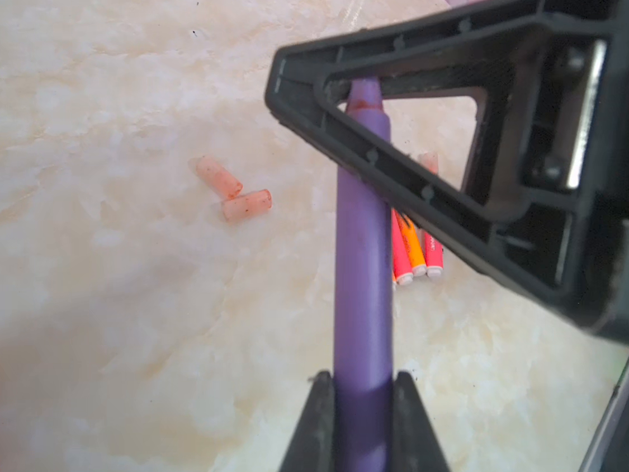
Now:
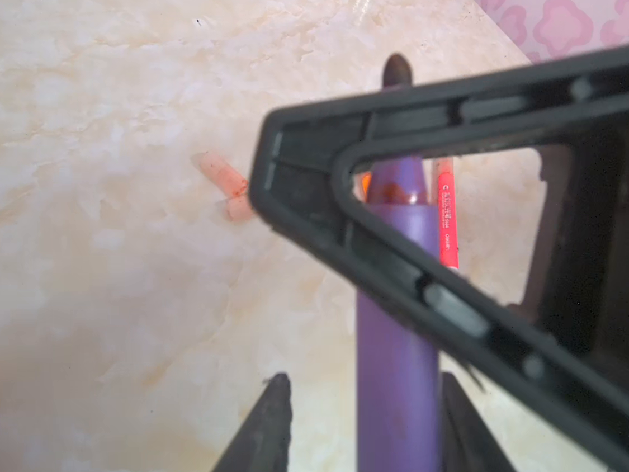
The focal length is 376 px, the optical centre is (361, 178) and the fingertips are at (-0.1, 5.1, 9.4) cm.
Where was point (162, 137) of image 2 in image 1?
[160, 142]
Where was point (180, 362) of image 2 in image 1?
[178, 355]
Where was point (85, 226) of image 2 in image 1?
[86, 226]
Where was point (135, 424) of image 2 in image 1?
[135, 413]
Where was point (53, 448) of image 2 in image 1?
[56, 435]
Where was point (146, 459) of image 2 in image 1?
[146, 446]
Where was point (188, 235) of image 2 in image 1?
[185, 235]
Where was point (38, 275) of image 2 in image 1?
[41, 272]
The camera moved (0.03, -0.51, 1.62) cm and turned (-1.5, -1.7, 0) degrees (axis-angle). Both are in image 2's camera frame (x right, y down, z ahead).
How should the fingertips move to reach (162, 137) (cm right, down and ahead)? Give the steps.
Match in image 1: (160, 142)
Lens distortion: small, but non-square pixels can throw off triangulation
Estimated depth ≈ 28.9 cm
Right of the camera ≈ -15.3 cm
Down from the camera ≈ -3.0 cm
Offset = (right, down, depth) − fingertips = (-15.3, -3.0, 28.9) − (-0.1, 5.1, 9.4) = (-15.2, -8.1, 19.5) cm
Between the fingers? no
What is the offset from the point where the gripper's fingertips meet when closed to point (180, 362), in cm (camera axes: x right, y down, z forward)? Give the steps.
Match in image 1: (178, 355)
Lens distortion: small
Without the rotation = (178, 355) rotated by (1.5, 1.7, 0) degrees = (194, 341)
Parallax in y = 341 − 362 = -21 px
Pixels from centre = 341 − 178 = 163 px
Depth = (focal length × move down − pixels from centre × move ahead) / parallax = (376 × (-0.51) − 163 × 1.62) / (-21) = (-191.76 − 264.06) / (-21) = -455.82 / (-21) = 21.7 cm
Right of the camera ≈ -10.4 cm
Down from the camera ≈ 9.9 cm
Offset = (right, down, depth) − fingertips = (-10.4, 9.9, 21.7) − (-0.1, 5.1, 9.4) = (-10.3, 4.8, 12.3) cm
Between the fingers? no
